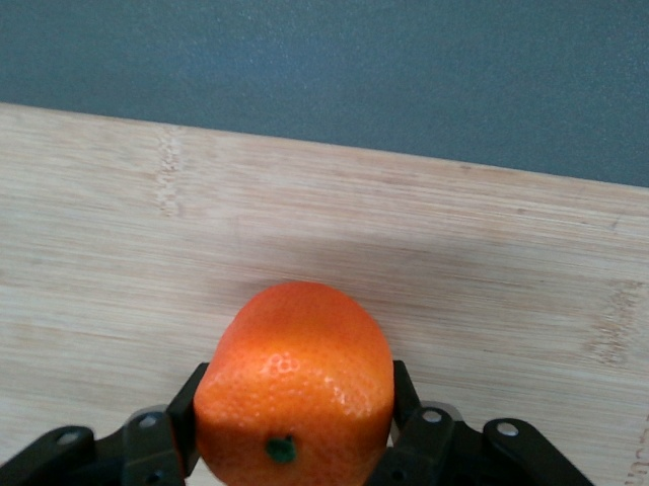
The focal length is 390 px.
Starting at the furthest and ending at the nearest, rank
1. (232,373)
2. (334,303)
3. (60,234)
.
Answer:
(60,234)
(334,303)
(232,373)

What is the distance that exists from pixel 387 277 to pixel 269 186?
58mm

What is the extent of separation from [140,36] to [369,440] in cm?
16.7

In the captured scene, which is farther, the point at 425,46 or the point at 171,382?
the point at 171,382

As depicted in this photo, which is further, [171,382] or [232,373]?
[171,382]

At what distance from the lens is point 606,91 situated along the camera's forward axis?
0.486 feet

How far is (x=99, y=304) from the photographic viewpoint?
16.5cm

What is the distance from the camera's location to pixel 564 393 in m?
0.16

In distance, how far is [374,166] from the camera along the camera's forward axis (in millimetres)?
147

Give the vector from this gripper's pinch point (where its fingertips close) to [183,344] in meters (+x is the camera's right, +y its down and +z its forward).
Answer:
(-0.052, -0.020, 0.003)

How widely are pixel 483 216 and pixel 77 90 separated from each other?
0.17 meters

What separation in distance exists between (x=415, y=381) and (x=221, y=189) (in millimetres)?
112

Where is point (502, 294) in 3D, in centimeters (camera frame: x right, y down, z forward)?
(6.9, 1.9, 15.5)

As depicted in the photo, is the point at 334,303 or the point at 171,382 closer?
the point at 334,303

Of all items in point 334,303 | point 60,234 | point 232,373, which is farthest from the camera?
point 60,234

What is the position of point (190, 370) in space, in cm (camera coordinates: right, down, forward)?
(-6.0, 5.4, 17.0)

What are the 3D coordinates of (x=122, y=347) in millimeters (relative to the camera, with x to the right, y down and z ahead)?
(-89, 44, 170)

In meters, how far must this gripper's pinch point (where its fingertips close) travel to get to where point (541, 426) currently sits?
0.10

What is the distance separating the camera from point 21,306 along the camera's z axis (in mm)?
168

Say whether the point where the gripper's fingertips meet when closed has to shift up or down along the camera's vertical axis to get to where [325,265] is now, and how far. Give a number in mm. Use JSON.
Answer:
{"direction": "up", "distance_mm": 55}

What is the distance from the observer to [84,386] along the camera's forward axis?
17.6 cm

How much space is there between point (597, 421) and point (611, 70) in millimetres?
143

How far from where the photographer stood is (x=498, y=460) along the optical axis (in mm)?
98

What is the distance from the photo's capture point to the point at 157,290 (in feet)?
0.53

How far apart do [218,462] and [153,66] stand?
145 mm

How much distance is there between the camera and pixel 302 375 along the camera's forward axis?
11.2cm

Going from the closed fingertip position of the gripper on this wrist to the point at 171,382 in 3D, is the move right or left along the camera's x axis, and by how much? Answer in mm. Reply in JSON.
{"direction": "left", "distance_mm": 58}
